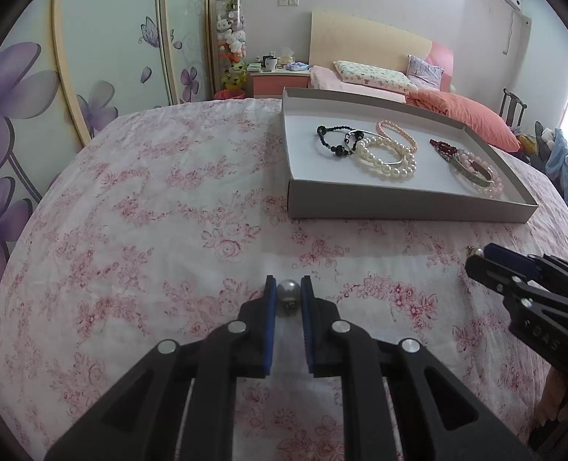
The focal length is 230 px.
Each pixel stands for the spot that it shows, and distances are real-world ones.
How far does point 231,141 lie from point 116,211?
137 mm

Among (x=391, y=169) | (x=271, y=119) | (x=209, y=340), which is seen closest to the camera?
(x=209, y=340)

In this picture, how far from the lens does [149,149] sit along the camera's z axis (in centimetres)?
22.1

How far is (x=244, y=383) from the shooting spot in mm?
92

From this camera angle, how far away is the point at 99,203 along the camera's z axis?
0.166 meters

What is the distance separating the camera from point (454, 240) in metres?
0.152

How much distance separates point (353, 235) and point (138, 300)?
14.8cm

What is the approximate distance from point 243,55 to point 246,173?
191.0 cm

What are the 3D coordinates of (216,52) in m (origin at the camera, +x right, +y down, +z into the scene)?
(-0.573, -1.490, 1.424)

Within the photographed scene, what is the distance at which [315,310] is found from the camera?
3.50 inches

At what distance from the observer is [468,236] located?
0.155 metres

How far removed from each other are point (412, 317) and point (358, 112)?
272 millimetres

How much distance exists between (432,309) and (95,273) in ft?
0.763

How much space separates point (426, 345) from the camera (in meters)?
0.103

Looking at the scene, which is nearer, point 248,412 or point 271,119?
point 248,412

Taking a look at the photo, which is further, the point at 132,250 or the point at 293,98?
the point at 293,98

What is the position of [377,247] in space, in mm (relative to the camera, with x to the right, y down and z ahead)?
(64, 12, 147)

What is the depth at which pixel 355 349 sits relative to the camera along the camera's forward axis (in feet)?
0.212

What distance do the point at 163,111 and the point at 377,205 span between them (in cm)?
35.5

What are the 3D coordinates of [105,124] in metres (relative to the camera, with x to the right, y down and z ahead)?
(-0.698, -0.410, 0.611)

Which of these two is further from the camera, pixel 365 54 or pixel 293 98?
pixel 365 54

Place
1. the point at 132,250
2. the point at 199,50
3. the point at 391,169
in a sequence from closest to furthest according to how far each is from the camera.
the point at 132,250
the point at 391,169
the point at 199,50

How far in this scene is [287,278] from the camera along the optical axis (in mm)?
132
